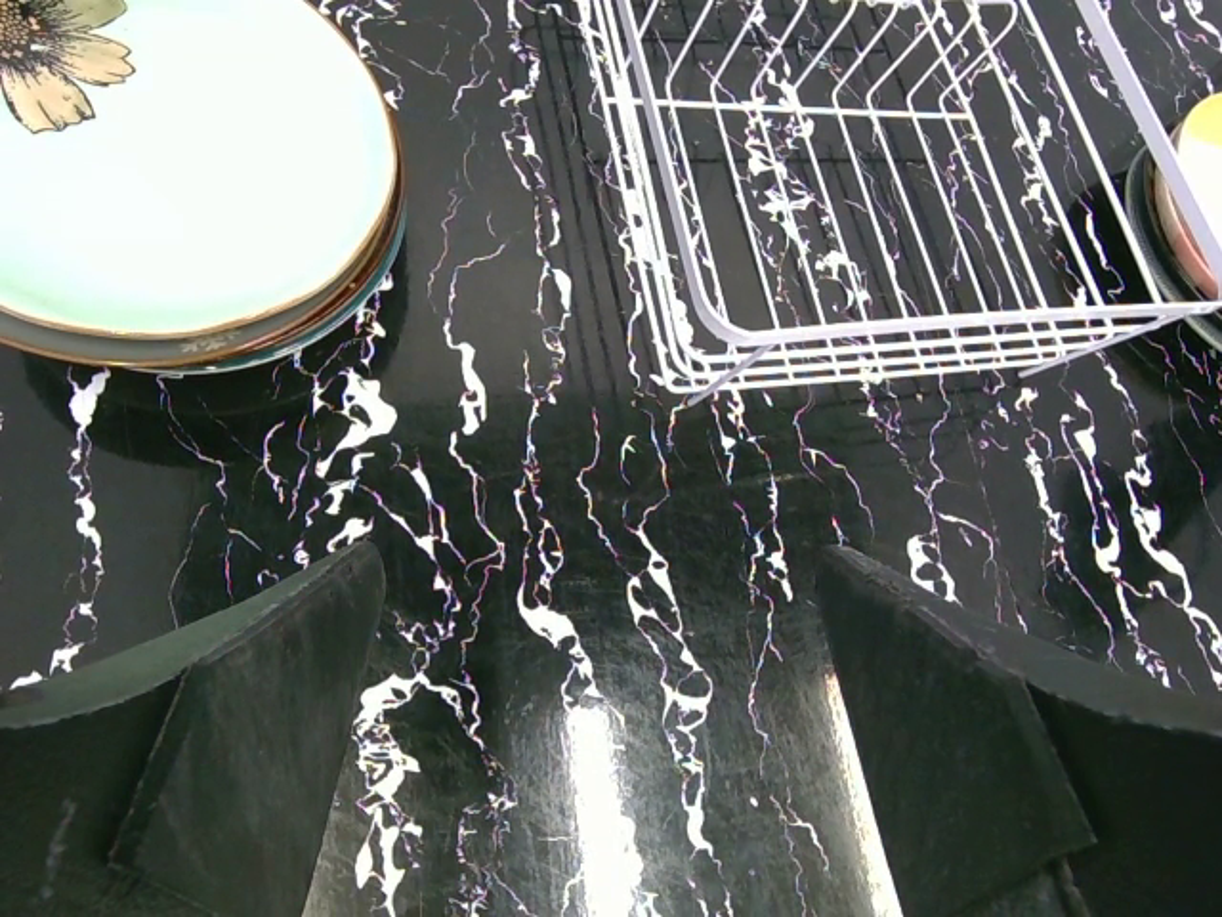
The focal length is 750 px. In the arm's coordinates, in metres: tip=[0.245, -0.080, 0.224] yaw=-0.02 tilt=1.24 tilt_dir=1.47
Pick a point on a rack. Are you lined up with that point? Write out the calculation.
Rack: pixel (850, 176)
Where the gripper would land if lowered vertically: (500, 669)
Error right in the picture ≈ 0.216 m
Error up in the picture ≈ 0.334 m
Picture right, in the arm's axes = (cos(yaw), sin(yaw)) = (cos(-0.02), sin(-0.02)) = (1.000, -0.020)
Picture up, in the arm's axes = (-sin(yaw), cos(yaw)) = (0.020, 1.000)
Move = error right * picture right + error up * picture up = 0.216 * (1.000, -0.020) + 0.334 * (0.020, 1.000) = (0.223, 0.330) m
Target = tip + move = (0.245, -0.080) + (0.223, 0.330) = (0.468, 0.250) m
Distance to move = sqrt(0.223^2 + 0.330^2) = 0.398 m
Lined up (within 0.02 m)? 0.398 >= 0.02, so no
